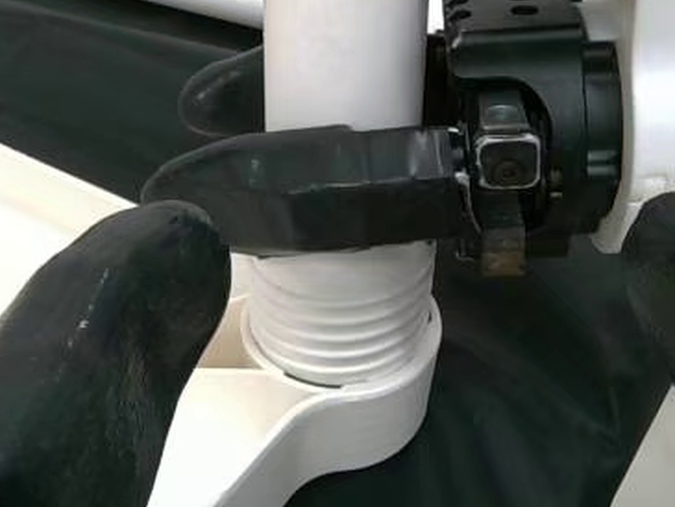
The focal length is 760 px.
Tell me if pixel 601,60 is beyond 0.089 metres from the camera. yes
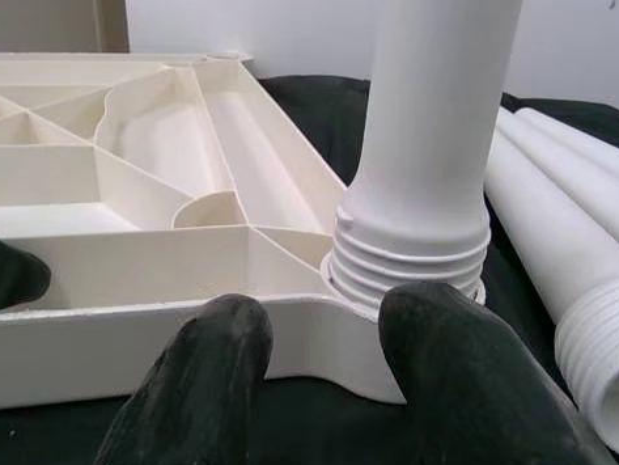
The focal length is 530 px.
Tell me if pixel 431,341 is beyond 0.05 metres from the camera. yes
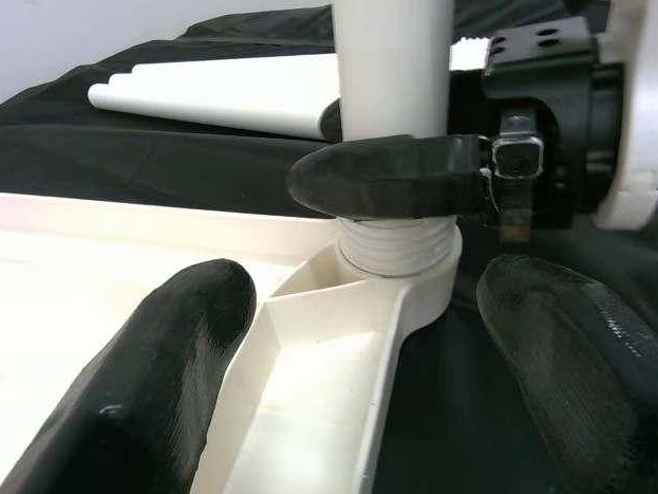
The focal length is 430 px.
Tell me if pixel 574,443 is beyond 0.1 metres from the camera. no
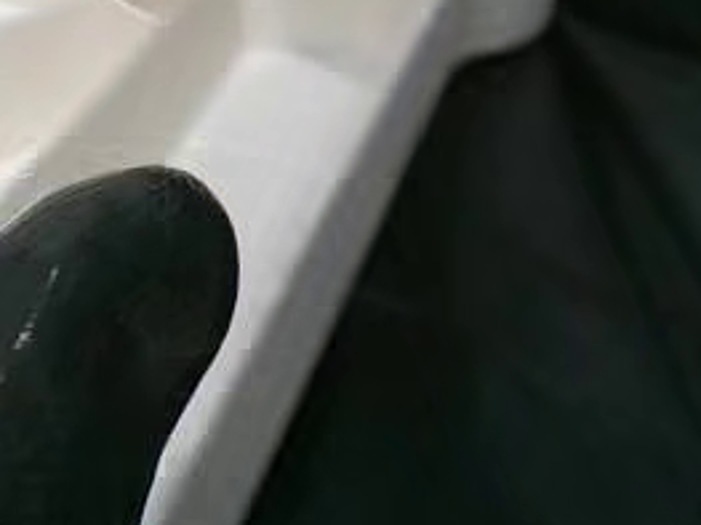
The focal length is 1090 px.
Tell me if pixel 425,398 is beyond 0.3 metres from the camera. no
